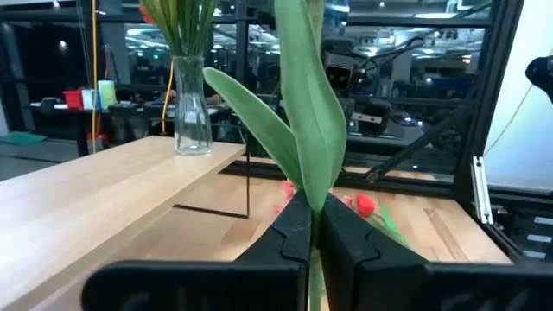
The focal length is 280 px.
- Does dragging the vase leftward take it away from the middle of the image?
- Yes.
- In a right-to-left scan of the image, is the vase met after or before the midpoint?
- After.
